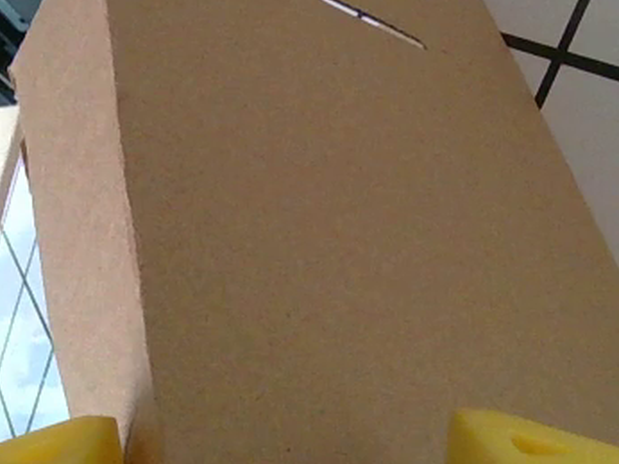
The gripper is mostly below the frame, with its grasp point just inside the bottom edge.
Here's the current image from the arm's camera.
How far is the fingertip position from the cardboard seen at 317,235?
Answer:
3.6 cm
